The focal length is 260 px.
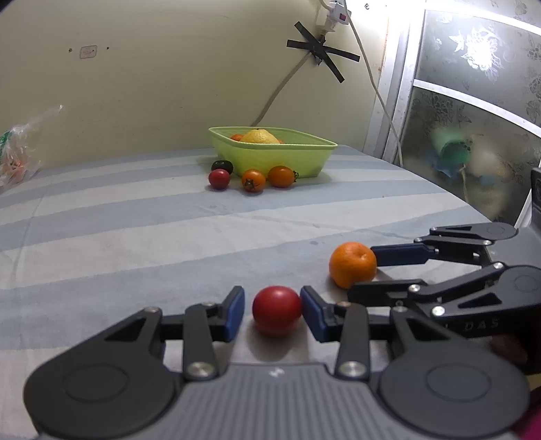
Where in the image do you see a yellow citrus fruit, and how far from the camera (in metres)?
[260,136], 0.357 metres

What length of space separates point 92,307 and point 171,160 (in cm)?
33.8

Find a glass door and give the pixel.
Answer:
(478, 109)

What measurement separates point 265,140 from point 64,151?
0.403 meters

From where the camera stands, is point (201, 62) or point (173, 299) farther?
point (201, 62)

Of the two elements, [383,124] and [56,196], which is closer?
[56,196]

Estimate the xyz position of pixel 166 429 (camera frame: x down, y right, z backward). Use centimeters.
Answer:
(4.0, -2.1, -3.5)

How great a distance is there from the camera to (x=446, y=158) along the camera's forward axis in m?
0.596

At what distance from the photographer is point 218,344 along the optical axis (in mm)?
138

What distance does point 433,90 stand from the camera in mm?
564

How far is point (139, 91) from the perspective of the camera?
40.9 cm

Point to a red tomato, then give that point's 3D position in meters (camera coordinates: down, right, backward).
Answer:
[276, 310], at (0.049, 0.003, -0.134)

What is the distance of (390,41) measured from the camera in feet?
1.933

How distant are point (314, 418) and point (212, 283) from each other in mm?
151

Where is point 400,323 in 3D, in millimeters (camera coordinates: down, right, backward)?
(38, 48, -81)

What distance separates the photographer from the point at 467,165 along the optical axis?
542 millimetres

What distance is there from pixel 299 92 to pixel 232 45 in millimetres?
207

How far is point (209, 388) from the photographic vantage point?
4.9 cm

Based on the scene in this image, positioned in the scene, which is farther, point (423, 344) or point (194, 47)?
point (194, 47)

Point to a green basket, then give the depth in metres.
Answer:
(280, 157), 0.343 metres

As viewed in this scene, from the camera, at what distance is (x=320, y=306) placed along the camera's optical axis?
0.117 m
